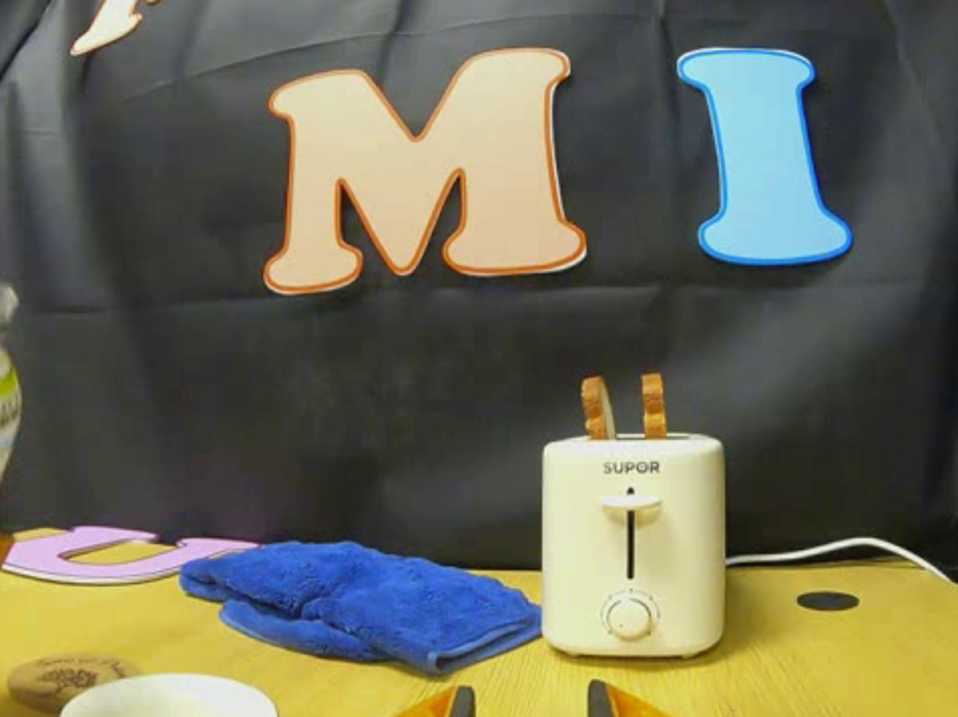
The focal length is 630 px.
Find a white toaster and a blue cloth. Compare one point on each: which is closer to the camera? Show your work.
White toaster: pixel (631, 503), depth ≈ 39.4 cm
Blue cloth: pixel (346, 603), depth ≈ 46.2 cm
Depths: 39.4 < 46.2
Answer: white toaster
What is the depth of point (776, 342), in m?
0.652
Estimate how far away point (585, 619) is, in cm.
41.8
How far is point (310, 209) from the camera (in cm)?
70.9
